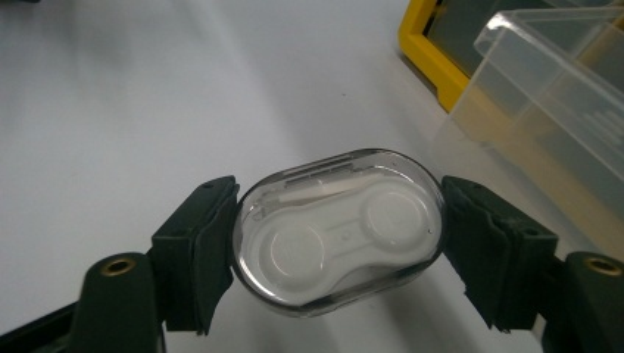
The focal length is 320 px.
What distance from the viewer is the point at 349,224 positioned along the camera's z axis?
76 millimetres

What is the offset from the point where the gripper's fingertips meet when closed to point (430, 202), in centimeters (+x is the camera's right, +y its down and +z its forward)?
(2.1, 0.0, -3.3)

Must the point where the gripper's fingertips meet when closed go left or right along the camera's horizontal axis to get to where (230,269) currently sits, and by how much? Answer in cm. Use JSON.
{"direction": "left", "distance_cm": 3.0}

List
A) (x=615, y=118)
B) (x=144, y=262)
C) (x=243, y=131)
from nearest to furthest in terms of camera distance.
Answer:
1. (x=144, y=262)
2. (x=615, y=118)
3. (x=243, y=131)

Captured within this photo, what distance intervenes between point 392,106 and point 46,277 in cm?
22.9

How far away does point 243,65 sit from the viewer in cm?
24.6

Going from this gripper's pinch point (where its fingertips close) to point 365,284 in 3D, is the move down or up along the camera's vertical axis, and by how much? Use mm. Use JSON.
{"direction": "down", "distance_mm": 18}

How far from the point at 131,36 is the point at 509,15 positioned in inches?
9.77

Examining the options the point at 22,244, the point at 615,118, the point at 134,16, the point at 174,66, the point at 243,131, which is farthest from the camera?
the point at 134,16

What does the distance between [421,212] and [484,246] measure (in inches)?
0.65

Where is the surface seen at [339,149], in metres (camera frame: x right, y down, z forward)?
(0.018, -0.017, 0.207)

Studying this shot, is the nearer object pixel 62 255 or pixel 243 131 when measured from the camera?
pixel 62 255

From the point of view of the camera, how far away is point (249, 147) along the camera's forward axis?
0.637 feet

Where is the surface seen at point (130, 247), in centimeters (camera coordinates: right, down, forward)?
(-8.2, 3.2, 14.3)

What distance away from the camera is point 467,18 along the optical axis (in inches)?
9.52

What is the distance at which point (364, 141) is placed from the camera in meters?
0.216

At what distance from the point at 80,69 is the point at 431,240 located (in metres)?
0.239

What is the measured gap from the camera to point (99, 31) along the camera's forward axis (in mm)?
237

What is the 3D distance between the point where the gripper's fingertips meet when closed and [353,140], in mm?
109

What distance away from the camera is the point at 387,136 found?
22.5 centimetres

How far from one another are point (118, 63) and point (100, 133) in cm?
6.8

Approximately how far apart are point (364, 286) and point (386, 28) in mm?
326

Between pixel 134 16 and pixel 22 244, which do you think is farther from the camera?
pixel 134 16

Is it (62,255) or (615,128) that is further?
(62,255)

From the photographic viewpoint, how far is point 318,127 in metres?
0.217

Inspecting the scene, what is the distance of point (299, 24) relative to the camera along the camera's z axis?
304 mm

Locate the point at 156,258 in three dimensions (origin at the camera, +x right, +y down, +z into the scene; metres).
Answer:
(-0.031, 0.017, 0.064)
